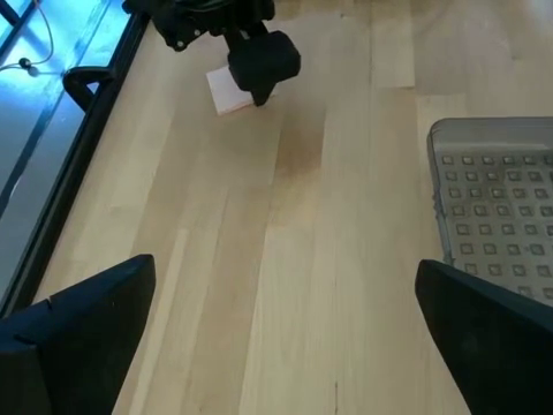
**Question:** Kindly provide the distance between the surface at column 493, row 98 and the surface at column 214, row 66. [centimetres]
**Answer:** 32.8 centimetres

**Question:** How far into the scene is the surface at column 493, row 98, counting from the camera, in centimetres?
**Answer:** 38.4 centimetres

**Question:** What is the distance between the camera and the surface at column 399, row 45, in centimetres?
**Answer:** 44.6 centimetres

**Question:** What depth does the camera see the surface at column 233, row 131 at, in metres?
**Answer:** 0.432 metres

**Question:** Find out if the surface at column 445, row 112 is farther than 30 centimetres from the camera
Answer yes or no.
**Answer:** Yes

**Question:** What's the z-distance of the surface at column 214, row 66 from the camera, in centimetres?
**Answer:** 49.5 centimetres

